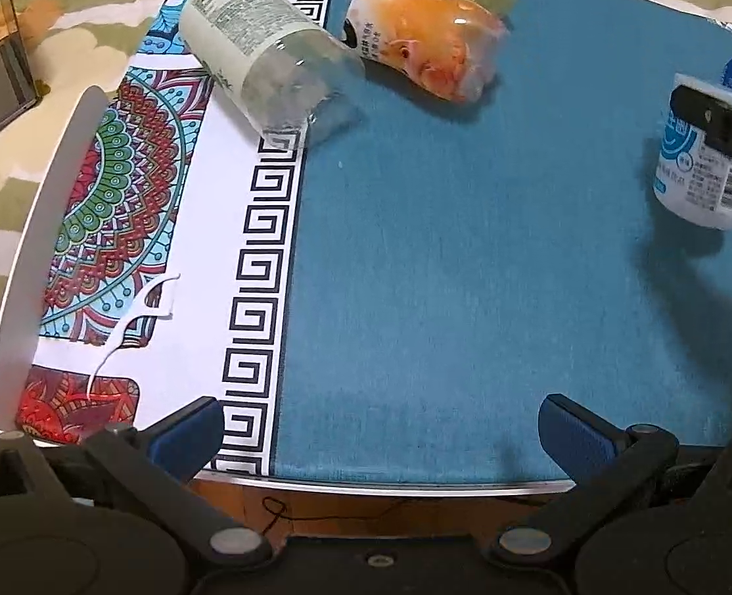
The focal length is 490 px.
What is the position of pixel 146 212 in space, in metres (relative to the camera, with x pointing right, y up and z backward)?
(-0.118, 0.045, -0.242)

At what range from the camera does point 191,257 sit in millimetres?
234

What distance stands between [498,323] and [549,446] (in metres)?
0.101

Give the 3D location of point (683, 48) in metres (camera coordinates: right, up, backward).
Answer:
(0.271, 0.214, -0.316)

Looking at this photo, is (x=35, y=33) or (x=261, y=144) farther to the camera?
(x=35, y=33)

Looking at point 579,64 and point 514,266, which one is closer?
point 514,266

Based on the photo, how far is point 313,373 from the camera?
0.709 ft

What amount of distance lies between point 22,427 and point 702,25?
1.982ft

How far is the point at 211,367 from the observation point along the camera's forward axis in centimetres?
21.5

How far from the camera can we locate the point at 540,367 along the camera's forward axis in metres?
0.220

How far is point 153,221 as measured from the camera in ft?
0.790

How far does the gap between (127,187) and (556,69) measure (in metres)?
0.282

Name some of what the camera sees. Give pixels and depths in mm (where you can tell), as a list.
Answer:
- orange bottle (431, 37): 229 mm
- clear bottle (267, 57)

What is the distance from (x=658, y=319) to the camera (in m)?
0.230

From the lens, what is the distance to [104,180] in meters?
0.239

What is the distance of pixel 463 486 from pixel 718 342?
0.170 metres

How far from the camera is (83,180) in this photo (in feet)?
0.768

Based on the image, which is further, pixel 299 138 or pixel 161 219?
pixel 299 138
